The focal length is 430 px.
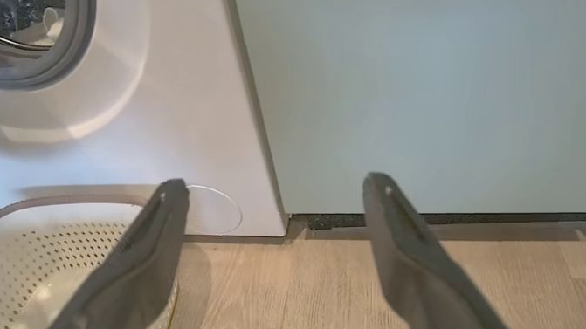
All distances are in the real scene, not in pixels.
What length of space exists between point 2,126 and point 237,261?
1.283 ft

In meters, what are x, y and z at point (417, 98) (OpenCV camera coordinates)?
(0.130, -0.070, 0.452)

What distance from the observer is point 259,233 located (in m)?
0.650

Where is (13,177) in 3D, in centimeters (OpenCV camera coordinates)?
(-43.3, 2.1, 64.0)

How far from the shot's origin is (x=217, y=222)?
0.644m

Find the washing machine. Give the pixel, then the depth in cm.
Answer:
(175, 40), 43.4 cm

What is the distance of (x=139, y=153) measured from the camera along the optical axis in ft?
1.839

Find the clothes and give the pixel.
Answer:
(44, 21)

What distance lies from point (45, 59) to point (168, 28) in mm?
182

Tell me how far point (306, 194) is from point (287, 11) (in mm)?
257

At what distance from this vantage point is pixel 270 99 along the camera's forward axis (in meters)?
0.474

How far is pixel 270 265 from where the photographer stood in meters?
0.647

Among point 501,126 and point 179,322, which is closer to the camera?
point 501,126

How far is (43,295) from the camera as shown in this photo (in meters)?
0.662

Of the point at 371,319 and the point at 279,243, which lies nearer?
the point at 371,319

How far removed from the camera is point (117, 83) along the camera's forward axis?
0.501 meters

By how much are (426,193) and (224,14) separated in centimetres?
33.0

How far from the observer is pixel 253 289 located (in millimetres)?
621

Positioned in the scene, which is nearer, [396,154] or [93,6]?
[93,6]
